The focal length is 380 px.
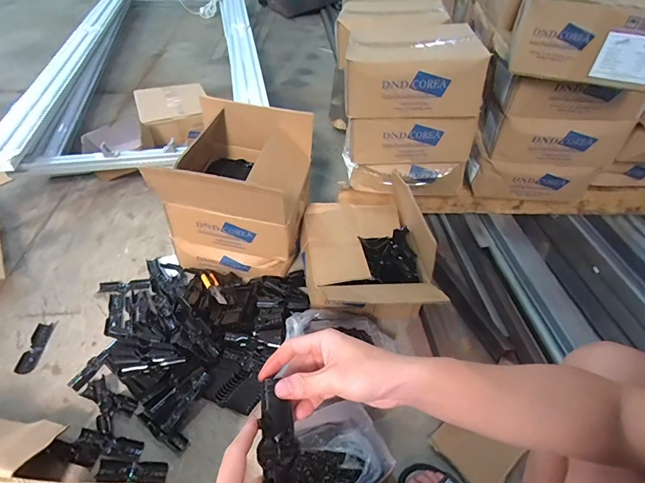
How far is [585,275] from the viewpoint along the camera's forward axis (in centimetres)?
103.5

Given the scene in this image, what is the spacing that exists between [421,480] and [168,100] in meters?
1.539

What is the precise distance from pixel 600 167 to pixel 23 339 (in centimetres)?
152.3

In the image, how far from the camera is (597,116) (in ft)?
2.900

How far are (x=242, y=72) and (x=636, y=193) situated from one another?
1462 mm

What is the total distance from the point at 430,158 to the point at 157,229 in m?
0.836

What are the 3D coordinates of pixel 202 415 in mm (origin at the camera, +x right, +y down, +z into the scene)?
(-250, 365, 788)

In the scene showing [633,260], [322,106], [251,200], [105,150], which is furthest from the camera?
[322,106]

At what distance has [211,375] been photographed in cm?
82.6

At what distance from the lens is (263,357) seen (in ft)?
2.786

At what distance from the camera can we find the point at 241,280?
1.075m

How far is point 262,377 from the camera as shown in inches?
15.73

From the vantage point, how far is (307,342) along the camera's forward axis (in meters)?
0.402

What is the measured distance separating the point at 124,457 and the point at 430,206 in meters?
0.979

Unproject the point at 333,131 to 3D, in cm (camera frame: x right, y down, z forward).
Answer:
(4.8, -46.2, 157.6)

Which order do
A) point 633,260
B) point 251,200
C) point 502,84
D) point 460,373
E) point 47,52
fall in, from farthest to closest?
point 47,52 > point 633,260 > point 502,84 > point 251,200 > point 460,373

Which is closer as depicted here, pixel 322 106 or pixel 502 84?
pixel 502 84

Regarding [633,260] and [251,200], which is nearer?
[251,200]

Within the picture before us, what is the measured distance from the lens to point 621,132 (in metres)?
0.911

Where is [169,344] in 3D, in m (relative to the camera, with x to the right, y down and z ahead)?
(-0.344, 0.232, 0.847)

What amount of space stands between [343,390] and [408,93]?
2.299 ft

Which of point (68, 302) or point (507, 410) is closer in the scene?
point (507, 410)

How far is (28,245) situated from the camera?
115.2 cm
